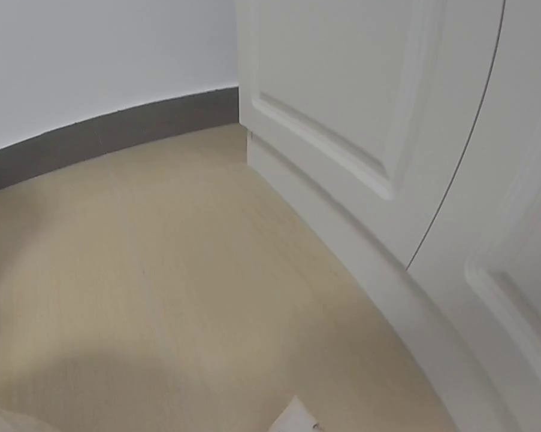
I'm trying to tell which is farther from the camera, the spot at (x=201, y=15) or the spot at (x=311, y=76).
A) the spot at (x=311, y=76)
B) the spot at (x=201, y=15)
B)
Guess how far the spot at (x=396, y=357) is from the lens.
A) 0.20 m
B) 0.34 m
B)
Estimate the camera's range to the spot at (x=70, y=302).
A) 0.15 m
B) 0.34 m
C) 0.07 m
B)
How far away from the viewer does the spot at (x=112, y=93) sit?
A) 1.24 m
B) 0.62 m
B)
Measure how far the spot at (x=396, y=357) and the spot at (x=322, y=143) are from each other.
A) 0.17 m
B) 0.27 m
B)
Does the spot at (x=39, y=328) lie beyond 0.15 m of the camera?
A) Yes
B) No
A)
